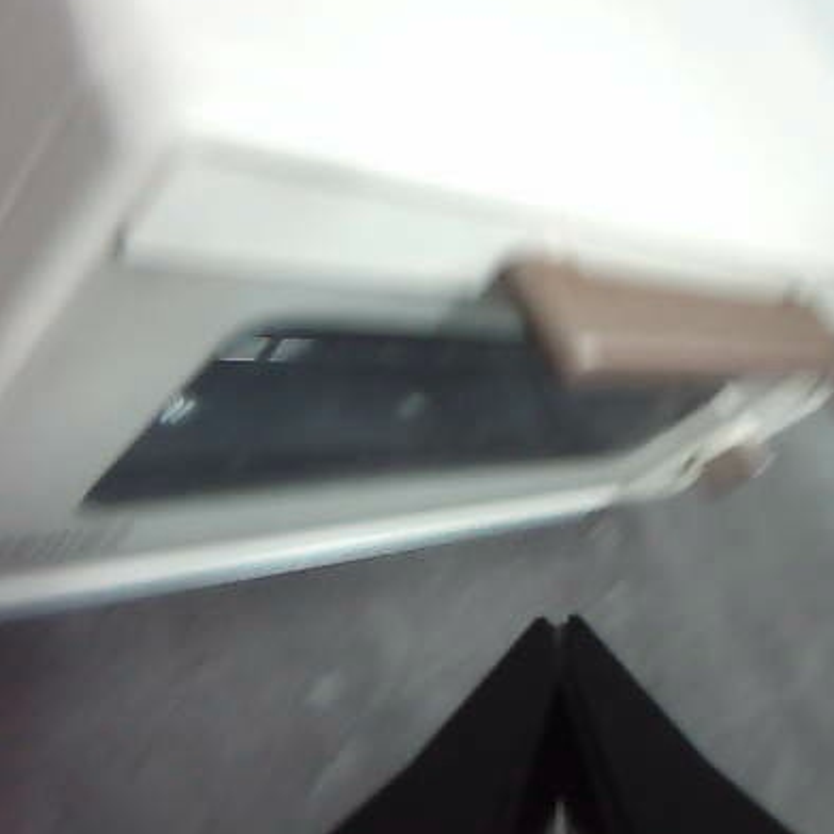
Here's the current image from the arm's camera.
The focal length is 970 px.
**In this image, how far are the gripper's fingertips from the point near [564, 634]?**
0.010 m

